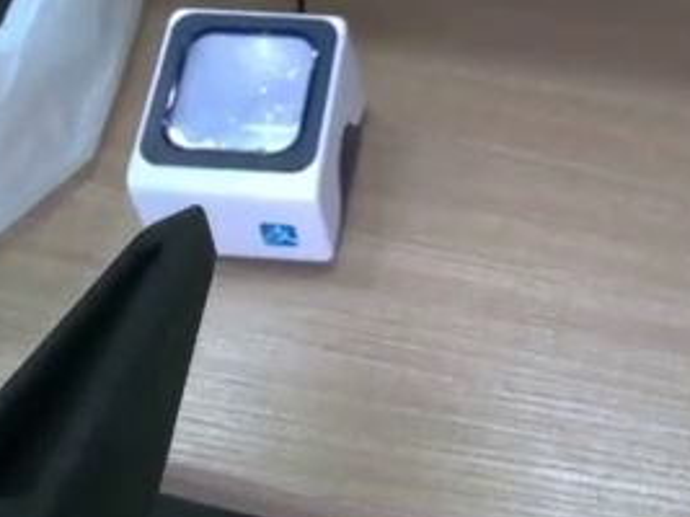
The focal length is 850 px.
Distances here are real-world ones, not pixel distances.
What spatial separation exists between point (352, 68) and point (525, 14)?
13.5cm

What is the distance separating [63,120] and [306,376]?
19.3cm

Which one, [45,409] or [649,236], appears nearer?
[45,409]

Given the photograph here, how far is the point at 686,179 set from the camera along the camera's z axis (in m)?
0.439

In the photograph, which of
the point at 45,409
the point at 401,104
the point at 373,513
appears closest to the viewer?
the point at 45,409

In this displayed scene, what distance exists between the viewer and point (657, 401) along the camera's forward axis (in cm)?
37.7

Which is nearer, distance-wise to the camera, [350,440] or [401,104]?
[350,440]

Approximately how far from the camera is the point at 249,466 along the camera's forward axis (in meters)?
0.385

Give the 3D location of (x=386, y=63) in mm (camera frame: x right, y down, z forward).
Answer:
(27, -116, 508)

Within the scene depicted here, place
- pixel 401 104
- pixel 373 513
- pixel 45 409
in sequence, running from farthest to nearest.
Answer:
1. pixel 401 104
2. pixel 373 513
3. pixel 45 409

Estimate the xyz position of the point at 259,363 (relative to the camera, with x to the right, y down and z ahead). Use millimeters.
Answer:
(-38, 50, 411)

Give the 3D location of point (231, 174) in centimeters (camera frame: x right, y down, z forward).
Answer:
(-5.0, -3.9, 40.4)

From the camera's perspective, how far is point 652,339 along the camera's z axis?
393 millimetres

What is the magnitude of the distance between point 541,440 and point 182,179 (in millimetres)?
204

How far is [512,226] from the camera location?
436 millimetres

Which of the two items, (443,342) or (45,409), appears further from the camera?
(443,342)

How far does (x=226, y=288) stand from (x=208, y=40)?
125 millimetres

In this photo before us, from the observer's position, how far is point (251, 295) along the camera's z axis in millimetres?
431

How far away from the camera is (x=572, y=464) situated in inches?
14.44

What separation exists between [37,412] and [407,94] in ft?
1.382

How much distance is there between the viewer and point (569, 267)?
0.419 m

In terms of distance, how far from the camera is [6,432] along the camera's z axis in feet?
0.294

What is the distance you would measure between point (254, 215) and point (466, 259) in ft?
0.351
